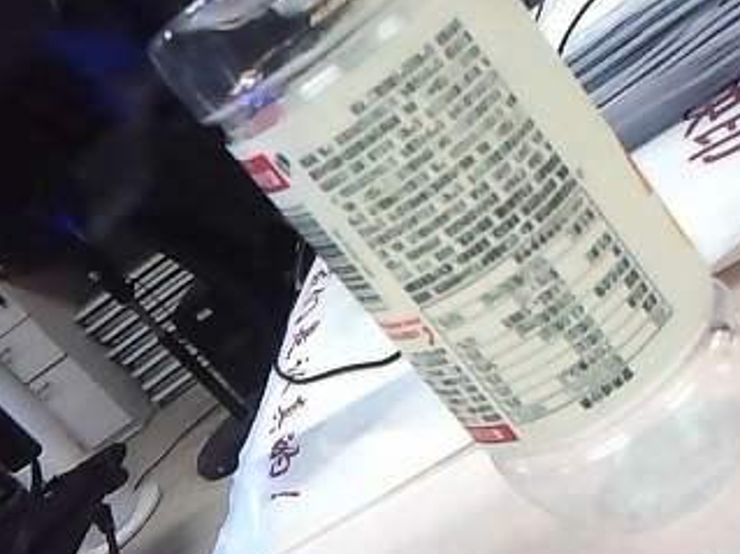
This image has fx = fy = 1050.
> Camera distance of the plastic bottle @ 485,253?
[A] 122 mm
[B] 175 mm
B
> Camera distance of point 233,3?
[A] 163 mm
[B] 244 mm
A
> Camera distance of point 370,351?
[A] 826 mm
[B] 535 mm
B
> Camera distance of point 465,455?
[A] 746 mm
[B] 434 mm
B
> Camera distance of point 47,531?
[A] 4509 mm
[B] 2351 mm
B
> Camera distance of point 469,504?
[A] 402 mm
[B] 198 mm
A
